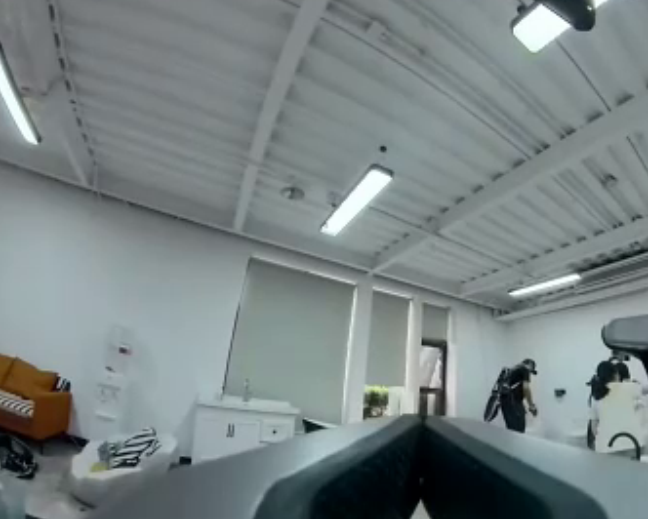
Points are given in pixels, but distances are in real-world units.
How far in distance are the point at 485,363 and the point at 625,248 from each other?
298.8 centimetres

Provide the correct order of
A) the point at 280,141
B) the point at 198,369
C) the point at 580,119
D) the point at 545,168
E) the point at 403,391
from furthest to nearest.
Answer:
1. the point at 403,391
2. the point at 198,369
3. the point at 280,141
4. the point at 545,168
5. the point at 580,119

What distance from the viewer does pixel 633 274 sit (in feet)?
8.218

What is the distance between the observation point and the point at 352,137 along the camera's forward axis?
225.9 centimetres

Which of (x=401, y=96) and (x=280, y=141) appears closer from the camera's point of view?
(x=401, y=96)

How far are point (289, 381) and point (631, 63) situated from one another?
14.641 ft

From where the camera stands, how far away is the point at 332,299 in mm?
4205

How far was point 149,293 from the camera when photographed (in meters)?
3.374

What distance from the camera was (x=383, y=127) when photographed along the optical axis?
2096mm

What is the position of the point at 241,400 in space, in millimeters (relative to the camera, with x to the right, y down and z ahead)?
(-979, 1535, 3174)

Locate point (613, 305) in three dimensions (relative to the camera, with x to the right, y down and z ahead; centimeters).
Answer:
(420.8, 65.9, 293.8)

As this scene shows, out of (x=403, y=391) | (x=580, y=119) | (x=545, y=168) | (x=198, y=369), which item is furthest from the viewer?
(x=403, y=391)

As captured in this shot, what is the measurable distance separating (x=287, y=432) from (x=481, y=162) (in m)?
3.188

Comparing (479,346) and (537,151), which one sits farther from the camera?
(479,346)

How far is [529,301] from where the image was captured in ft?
13.690

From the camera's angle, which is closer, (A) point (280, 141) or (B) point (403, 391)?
(A) point (280, 141)

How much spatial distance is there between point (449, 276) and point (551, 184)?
2504 mm

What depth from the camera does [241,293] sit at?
3.794 metres

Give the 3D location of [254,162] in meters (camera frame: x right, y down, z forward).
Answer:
(-0.592, -0.794, 2.493)

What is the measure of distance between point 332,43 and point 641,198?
307.9cm

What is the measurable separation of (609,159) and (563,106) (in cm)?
76.4

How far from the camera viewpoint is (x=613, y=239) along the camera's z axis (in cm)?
228.1

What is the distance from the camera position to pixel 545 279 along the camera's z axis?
336.5 cm
